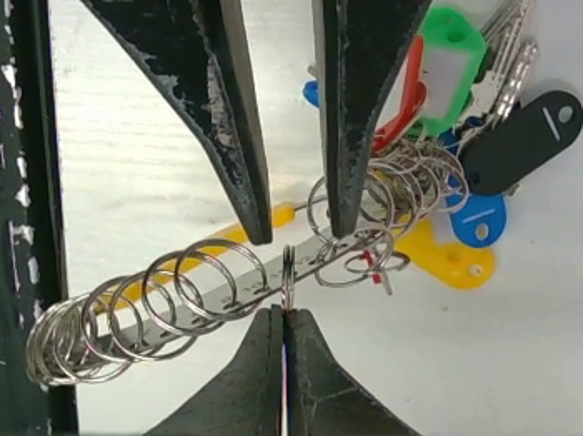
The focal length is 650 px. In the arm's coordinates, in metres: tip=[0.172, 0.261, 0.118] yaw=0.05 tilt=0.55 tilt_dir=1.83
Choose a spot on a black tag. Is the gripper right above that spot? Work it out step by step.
Black tag: at (545, 127)
Going straight down, the gripper lands at: (323, 197)
Error right in the image ≈ 0.078 m
Error up in the image ≈ 0.030 m
Image right, in the arm's axes = (cos(yaw), sin(yaw)) = (cos(0.05), sin(0.05)) = (0.999, 0.050)
Image up, in the arm's axes = (-sin(yaw), cos(yaw)) = (-0.050, 0.999)
Move = error right * image right + error up * image up = 0.078 * (0.999, 0.050) + 0.030 * (-0.050, 0.999) = (0.076, 0.034) m
Target = tip + move = (0.172, 0.261) + (0.076, 0.034) = (0.248, 0.295) m
Length of the move = sqrt(0.076^2 + 0.034^2) = 0.083 m
Lined up (within 0.02 m)? 0.083 >= 0.02, so no
